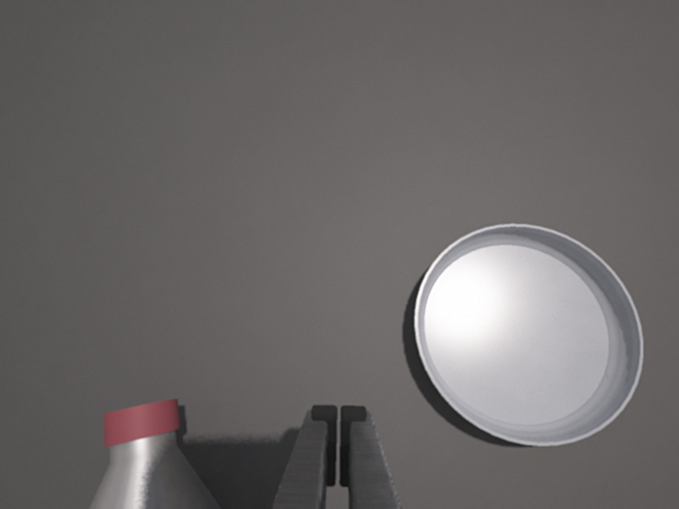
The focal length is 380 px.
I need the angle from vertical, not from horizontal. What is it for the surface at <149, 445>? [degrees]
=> ~51 deg.
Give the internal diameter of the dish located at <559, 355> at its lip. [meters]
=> ~0.102 m.
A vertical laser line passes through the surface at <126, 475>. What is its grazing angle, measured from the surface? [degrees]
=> ~62 deg.
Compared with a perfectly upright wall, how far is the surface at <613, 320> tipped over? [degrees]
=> ~34 deg.
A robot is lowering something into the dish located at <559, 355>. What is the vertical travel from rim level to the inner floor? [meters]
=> ~0.015 m.
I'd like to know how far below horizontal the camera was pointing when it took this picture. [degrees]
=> ~73 deg.
